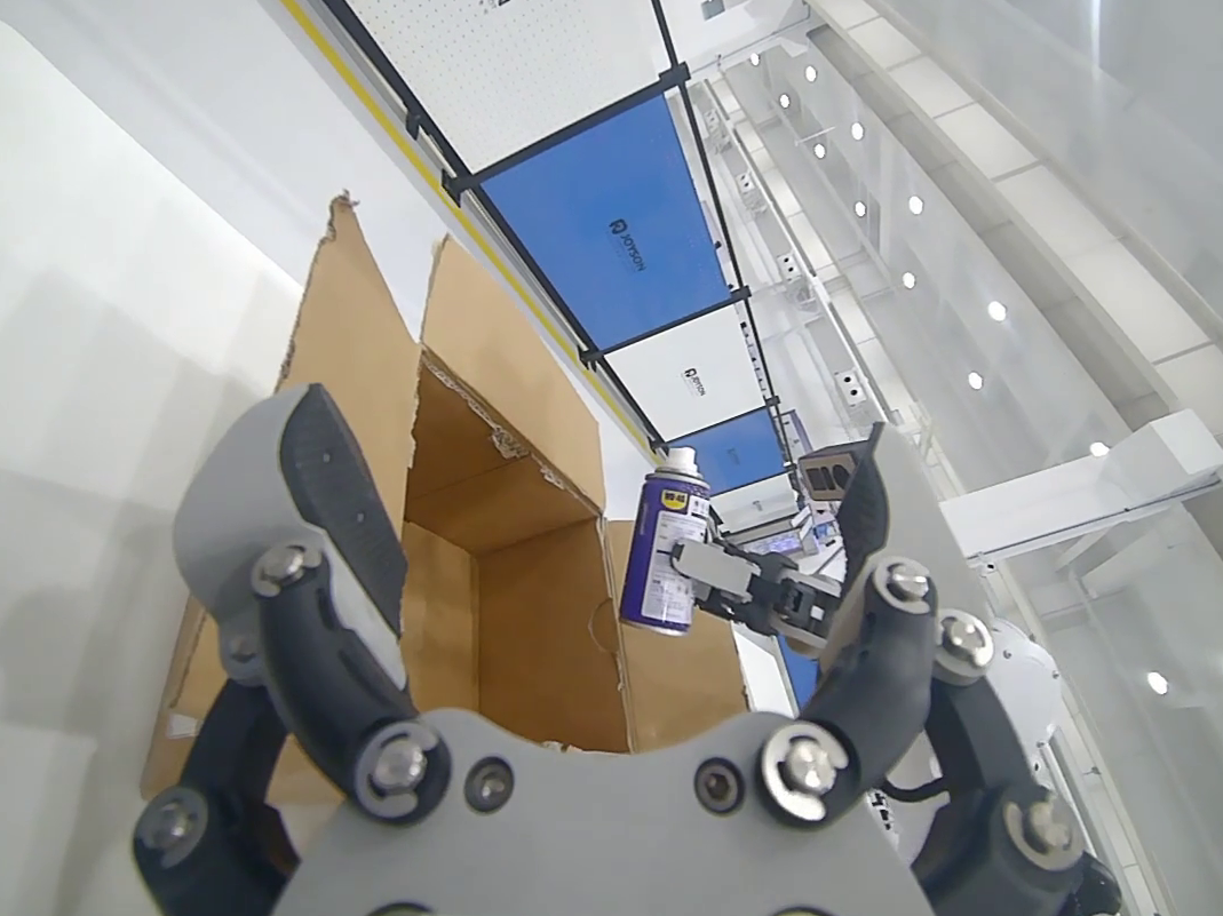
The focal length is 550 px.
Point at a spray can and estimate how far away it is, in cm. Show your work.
Pixel: (676, 499)
Edge pixels: (653, 629), (687, 448)
Size in pixels = √((687 − 653)² + (629 − 448)²) = 184 px
Real size ≈ 11.8 cm
Depth = focal length × real size ÷ size in pixels = 550 × 11.8 ÷ 184 = 35.3 cm
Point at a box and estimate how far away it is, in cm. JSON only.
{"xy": [478, 439], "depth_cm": 44.1}
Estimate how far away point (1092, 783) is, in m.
5.19
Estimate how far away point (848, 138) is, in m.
6.86
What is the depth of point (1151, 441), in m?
4.50
